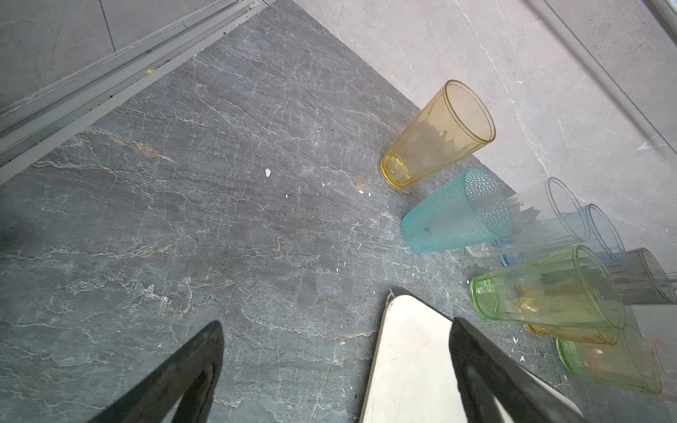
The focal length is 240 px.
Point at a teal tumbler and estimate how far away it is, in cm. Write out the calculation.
Pixel: (464, 216)
Edges: (447, 183), (462, 247)
Size in pixels = sqrt((462 - 447)^2 + (247 - 183)^2) = 66 px
Physical size: about 7.3 cm
Distance from the camera = focal length * physical size / size in pixels = 240 * 7.3 / 66 = 26.5 cm
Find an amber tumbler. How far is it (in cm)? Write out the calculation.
Pixel: (452, 128)
Edges: (413, 121), (457, 160)
Size in pixels = sqrt((457 - 413)^2 + (160 - 121)^2) = 59 px
Physical size: about 7.1 cm
Distance from the camera = focal length * physical size / size in pixels = 240 * 7.1 / 59 = 28.9 cm
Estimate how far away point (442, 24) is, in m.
0.409
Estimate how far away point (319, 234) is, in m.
0.280
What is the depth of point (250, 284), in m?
0.226
